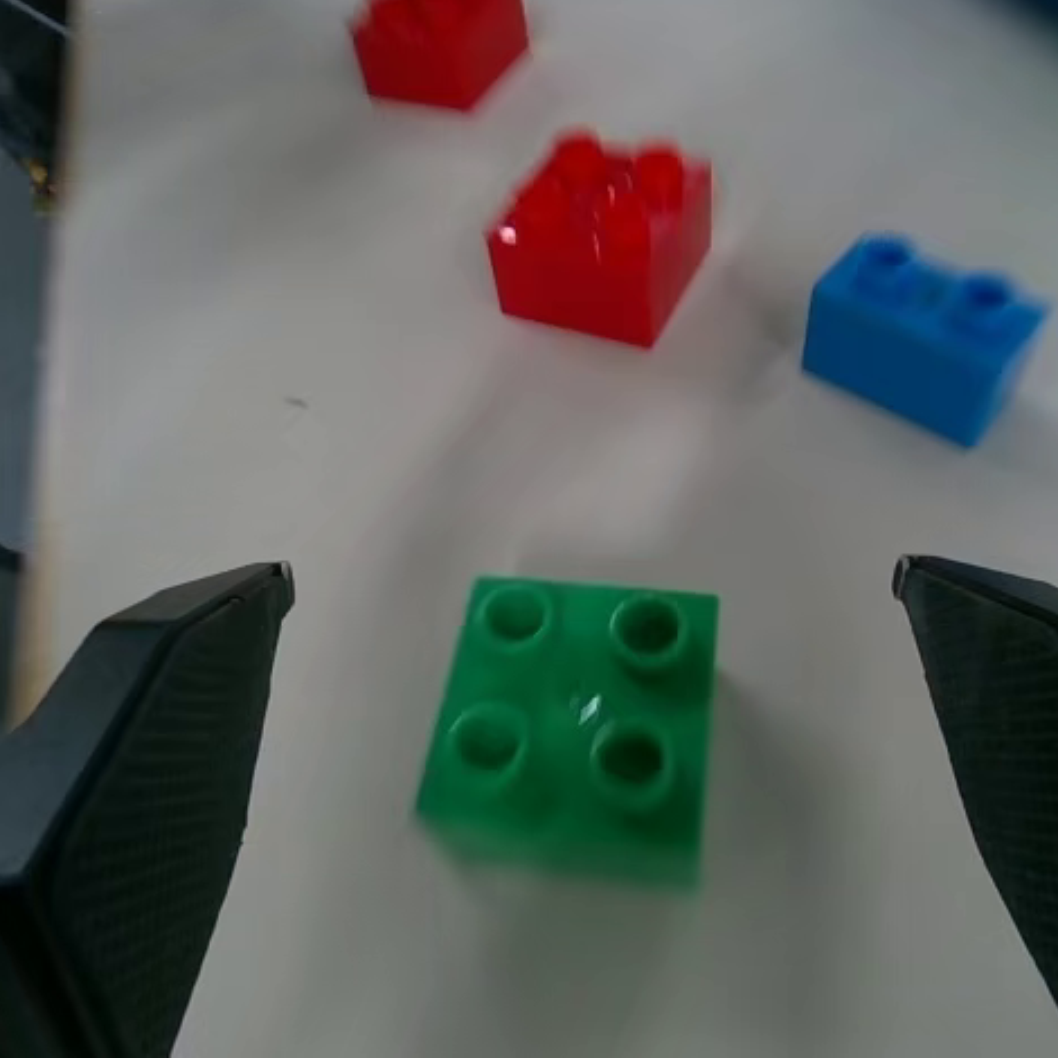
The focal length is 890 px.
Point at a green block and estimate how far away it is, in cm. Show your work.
Position in the image: (570, 728)
Opposite edges: (436, 715), (710, 742)
Apparent span = sqrt((710 - 436)**2 + (742 - 715)**2) = 275 px
Actual span ~ 3.1 cm
Distance = focal length * actual span / apparent span = 890 * 3.1 / 275 = 10.0 cm
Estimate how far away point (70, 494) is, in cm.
15.5
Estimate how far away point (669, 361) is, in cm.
16.1
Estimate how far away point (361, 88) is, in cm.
22.7
